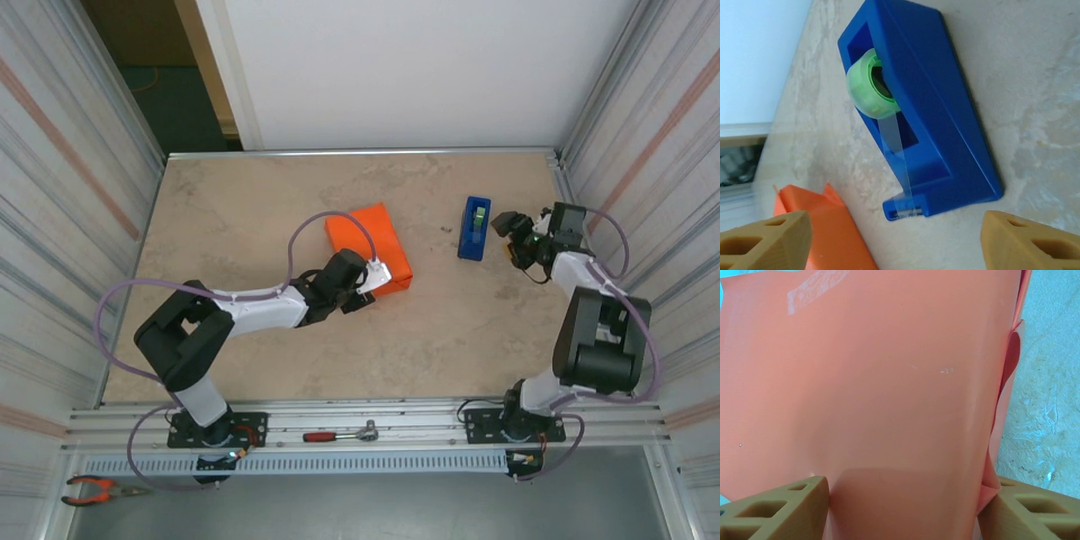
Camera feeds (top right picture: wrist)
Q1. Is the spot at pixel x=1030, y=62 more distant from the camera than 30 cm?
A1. No

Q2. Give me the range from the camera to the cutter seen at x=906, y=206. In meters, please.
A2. 0.148 m

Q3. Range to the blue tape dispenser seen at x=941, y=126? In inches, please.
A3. 6.1 in

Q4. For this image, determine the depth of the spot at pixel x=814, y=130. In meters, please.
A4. 0.414 m

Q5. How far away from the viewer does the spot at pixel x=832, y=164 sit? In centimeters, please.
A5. 37.1 cm

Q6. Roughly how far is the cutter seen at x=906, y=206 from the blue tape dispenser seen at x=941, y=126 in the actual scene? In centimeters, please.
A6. 5.3 cm

